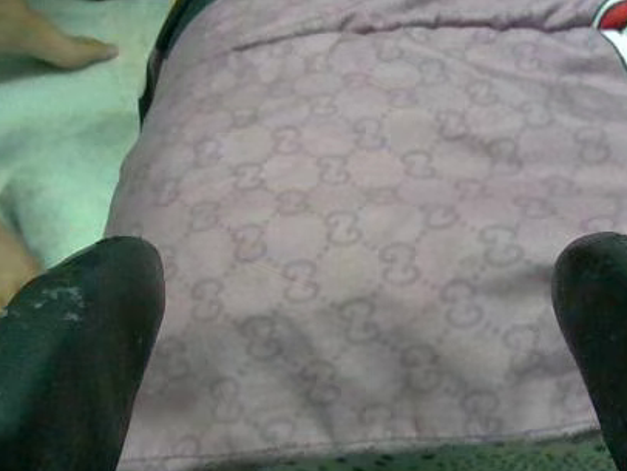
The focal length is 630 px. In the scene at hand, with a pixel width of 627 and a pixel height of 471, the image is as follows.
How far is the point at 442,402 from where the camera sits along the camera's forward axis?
0.685ft

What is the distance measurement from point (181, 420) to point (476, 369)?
0.343ft

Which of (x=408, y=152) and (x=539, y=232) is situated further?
(x=408, y=152)

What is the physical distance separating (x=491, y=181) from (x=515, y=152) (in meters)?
0.02

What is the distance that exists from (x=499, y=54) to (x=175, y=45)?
0.671ft

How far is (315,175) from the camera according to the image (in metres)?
0.25

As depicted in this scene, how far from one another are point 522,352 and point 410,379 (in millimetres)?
38

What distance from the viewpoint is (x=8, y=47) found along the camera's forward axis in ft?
2.89

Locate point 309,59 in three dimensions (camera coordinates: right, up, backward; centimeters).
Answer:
(-0.2, 8.4, -29.8)

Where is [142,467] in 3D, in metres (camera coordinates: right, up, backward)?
(-0.062, -0.085, -0.230)

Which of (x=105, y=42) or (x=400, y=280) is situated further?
(x=105, y=42)

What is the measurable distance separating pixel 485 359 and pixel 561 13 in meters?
0.20

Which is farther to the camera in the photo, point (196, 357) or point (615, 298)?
point (196, 357)

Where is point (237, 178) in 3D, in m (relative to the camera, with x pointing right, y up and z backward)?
(-0.031, 0.023, -0.251)

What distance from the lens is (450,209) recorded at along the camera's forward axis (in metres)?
0.23

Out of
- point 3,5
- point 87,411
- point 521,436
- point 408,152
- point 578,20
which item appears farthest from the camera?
point 3,5

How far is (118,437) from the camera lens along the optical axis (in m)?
0.08

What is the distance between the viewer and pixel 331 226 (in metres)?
0.23

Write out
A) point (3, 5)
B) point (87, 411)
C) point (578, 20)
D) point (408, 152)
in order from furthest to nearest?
point (3, 5) → point (578, 20) → point (408, 152) → point (87, 411)

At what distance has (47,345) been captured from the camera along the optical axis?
0.216 feet

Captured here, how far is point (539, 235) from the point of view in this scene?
214 mm

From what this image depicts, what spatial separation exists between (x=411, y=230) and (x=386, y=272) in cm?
1.9

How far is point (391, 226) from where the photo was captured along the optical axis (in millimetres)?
225
